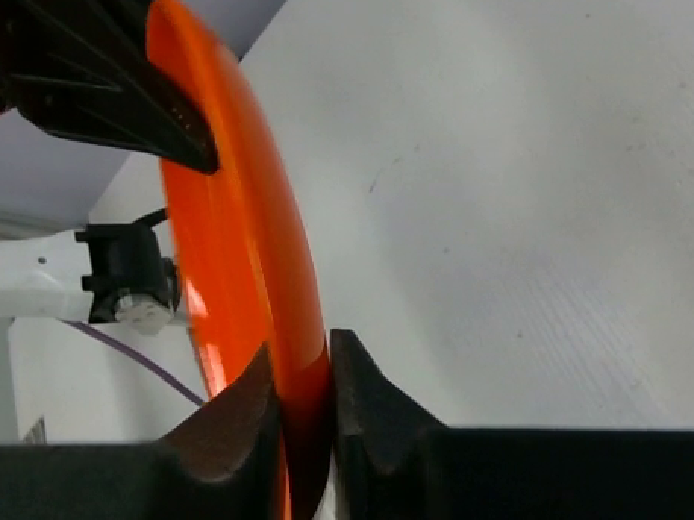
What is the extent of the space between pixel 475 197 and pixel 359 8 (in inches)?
9.18

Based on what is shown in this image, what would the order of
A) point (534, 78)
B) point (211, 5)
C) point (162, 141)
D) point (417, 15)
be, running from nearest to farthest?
point (162, 141), point (534, 78), point (417, 15), point (211, 5)

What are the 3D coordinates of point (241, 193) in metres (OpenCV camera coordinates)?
(-0.020, -0.013, 0.112)

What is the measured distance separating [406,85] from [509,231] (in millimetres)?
163

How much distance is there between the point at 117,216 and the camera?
0.799 m

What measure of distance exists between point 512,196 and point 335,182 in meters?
0.176

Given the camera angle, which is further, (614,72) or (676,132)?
(614,72)

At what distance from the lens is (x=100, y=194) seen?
83.7 centimetres

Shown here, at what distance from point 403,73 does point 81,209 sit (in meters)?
0.560

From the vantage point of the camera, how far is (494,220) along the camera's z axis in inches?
17.04

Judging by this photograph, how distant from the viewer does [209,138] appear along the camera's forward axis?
18.3cm

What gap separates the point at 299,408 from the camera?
0.105 m

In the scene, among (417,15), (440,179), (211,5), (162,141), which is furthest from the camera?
(211,5)

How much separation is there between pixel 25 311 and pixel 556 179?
412mm

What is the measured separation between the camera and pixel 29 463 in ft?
0.108

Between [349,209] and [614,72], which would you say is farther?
[349,209]

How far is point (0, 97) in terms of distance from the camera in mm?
206

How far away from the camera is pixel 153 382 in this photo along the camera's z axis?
0.687m

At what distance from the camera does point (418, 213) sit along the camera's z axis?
0.478 m

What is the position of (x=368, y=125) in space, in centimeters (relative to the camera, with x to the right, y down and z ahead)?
(1.9, -11.9, 52.6)

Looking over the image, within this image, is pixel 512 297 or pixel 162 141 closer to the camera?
pixel 162 141

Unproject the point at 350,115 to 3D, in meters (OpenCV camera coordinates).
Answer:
(0.003, -0.131, 0.543)

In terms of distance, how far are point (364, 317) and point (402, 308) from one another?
3.9 cm
